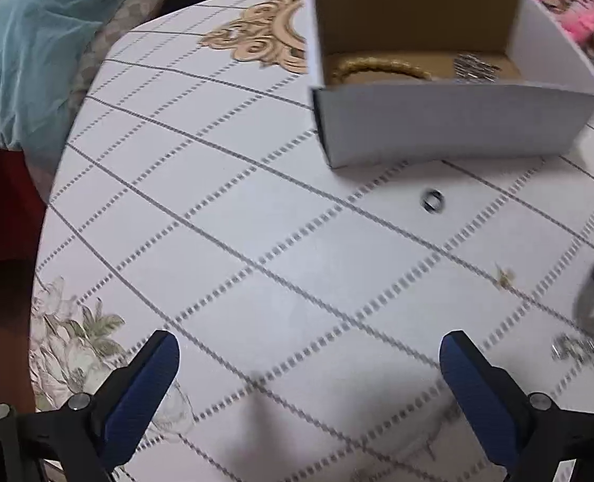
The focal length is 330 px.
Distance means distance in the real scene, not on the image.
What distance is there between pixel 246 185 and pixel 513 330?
18.3cm

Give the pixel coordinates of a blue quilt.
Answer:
(5, 39)

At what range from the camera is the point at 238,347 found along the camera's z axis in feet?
0.558

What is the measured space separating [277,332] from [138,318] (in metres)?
0.093

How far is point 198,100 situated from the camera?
241 millimetres

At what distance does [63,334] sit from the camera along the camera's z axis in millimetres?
193

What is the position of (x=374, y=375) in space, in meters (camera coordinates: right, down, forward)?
(0.039, 0.069, 0.153)

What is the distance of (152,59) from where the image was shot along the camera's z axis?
0.928 feet

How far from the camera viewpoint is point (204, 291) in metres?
0.184

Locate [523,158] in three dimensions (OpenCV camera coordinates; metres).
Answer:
(0.153, -0.056, 0.176)

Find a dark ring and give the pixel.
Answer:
(432,198)

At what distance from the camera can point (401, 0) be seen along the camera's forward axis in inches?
7.03

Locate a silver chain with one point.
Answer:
(579, 345)

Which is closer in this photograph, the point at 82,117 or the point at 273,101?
the point at 273,101

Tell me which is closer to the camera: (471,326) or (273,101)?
(471,326)

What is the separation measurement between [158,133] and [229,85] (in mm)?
70

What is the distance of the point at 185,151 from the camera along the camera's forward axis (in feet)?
0.734

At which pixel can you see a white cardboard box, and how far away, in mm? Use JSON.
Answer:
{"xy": [453, 121], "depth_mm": 150}

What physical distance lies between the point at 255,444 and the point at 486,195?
0.649 ft

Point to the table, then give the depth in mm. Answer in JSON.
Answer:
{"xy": [221, 208], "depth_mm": 201}

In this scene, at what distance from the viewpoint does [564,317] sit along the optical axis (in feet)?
0.456

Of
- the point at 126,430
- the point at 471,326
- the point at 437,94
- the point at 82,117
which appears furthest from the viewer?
the point at 82,117
